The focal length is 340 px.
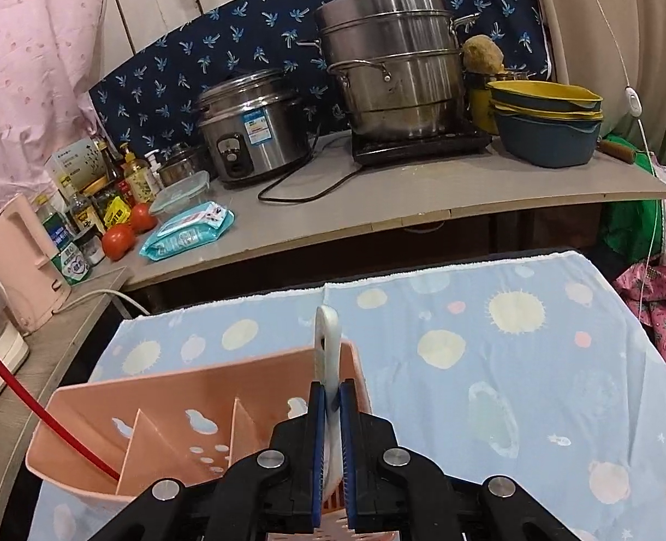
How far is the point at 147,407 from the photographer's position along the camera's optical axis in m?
0.15

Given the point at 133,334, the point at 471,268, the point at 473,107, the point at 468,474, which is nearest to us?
the point at 468,474

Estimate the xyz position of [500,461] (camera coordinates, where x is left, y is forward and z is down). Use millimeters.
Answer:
(-121, 191, 132)

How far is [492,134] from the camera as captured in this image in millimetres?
705

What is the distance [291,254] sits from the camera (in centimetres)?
54.4

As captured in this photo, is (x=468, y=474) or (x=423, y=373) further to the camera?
(x=423, y=373)

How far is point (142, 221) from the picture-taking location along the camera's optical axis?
742mm

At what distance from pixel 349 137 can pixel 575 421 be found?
90.3 cm

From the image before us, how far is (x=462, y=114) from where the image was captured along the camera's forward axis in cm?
63.0

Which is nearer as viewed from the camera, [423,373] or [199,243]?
[423,373]

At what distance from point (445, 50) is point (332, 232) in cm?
42.9

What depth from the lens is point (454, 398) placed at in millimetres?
247

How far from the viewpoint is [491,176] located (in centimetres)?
52.2

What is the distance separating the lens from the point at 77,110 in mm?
798

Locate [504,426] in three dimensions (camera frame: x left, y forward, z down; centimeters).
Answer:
(-13.2, 21.4, 11.5)

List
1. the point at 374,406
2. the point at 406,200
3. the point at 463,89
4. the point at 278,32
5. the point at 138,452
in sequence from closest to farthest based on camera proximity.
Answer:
the point at 138,452
the point at 374,406
the point at 406,200
the point at 463,89
the point at 278,32

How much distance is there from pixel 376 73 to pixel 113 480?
0.67 meters

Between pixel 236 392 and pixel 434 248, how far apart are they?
0.51 m

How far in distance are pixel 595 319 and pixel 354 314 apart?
26.1 centimetres

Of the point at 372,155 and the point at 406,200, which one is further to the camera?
the point at 372,155

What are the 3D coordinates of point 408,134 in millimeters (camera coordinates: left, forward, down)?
(-146, 620, -271)

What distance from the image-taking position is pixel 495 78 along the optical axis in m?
0.63

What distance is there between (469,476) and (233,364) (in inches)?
7.06
